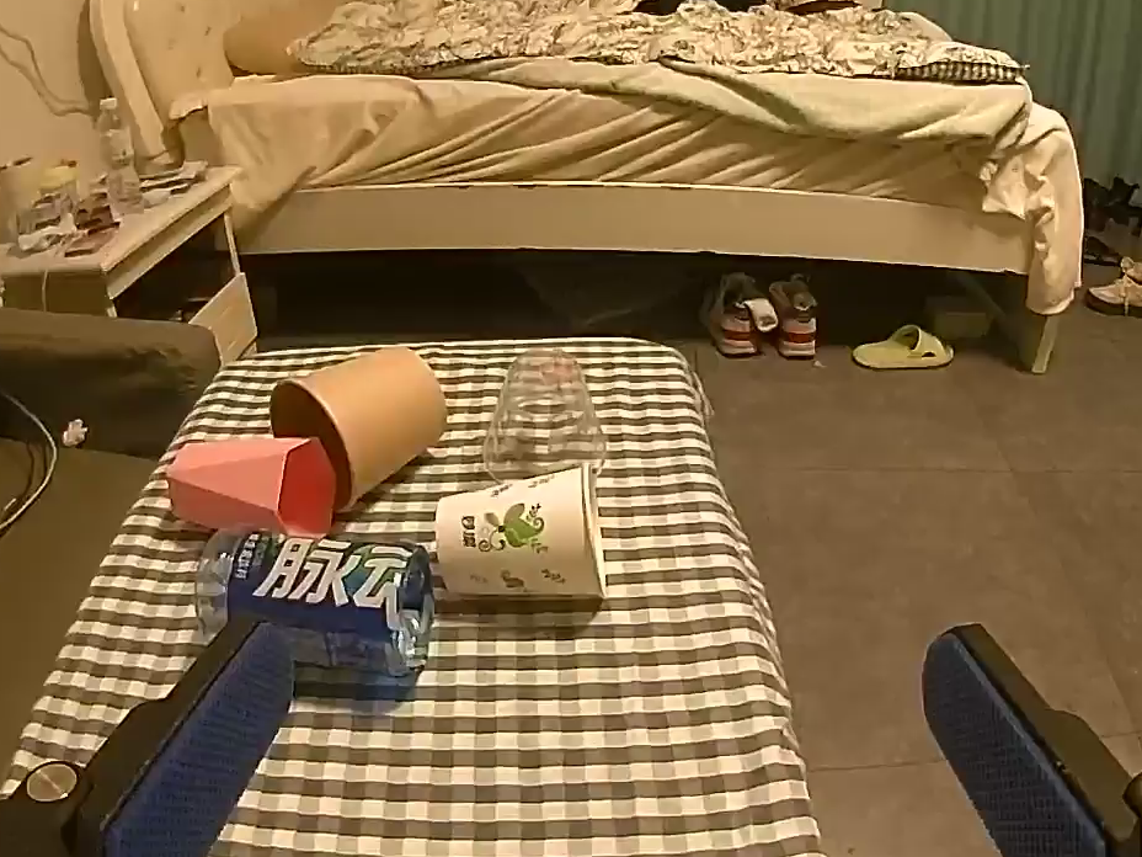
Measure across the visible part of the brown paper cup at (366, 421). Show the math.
Physical size ≈ 7.6 cm
Edges: (326, 368), (400, 466)
Size in pixels = √((400 - 326)² + (466 - 368)²) = 123 px
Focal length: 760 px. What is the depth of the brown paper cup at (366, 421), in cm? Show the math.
Distance = focal length × physical size / size in pixels = 760 × 7.6 / 123 = 47.0 cm
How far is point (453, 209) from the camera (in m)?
1.471
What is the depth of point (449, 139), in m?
1.417
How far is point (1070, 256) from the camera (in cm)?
142.7
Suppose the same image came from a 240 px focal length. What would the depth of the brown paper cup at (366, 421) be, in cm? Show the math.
Distance = focal length × physical size / size in pixels = 240 × 7.6 / 123 = 14.8 cm
